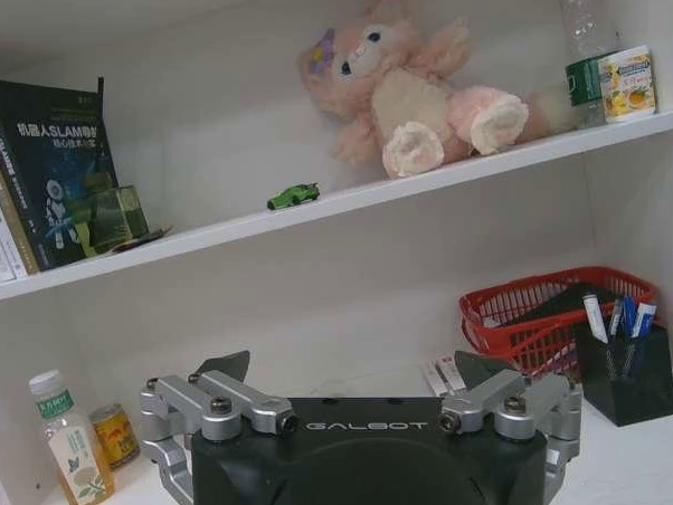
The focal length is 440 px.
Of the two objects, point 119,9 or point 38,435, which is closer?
point 119,9

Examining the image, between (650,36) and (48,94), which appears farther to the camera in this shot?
(48,94)

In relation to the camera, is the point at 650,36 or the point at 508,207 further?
the point at 508,207

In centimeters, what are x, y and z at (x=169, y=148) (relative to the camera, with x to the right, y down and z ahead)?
(-28.3, -17.7, 74.1)

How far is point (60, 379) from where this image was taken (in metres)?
0.62

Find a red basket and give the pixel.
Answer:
[530,313]

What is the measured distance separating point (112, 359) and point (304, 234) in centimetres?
44.4

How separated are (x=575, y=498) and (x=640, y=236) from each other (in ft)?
1.22

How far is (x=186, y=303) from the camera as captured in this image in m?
0.80

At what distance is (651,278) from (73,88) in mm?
940

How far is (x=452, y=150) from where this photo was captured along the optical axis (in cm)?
59.3

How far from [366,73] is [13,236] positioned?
53.3 centimetres

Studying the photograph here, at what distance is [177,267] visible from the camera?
30.79 inches

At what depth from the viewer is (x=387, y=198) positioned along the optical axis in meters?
0.51

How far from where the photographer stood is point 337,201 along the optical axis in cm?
51.3

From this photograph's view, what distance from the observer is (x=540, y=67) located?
0.70 m

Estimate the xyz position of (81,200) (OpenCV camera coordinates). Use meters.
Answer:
(-0.382, -0.078, 0.650)

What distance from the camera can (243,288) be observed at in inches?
30.86
